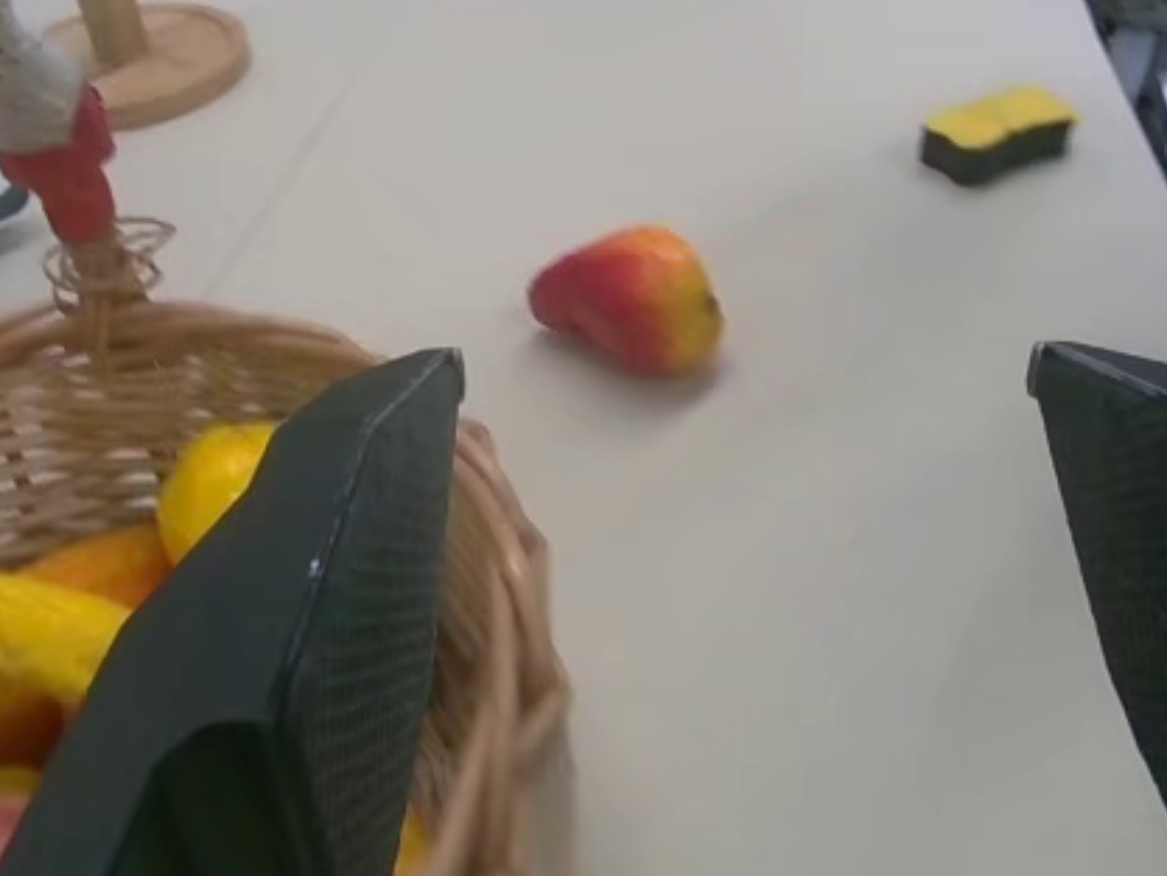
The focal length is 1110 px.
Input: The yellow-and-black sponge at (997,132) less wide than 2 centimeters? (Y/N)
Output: N.
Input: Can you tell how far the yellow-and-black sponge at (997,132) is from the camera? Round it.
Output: About 0.52 meters.
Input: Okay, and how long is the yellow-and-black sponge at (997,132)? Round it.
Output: About 0.08 meters.
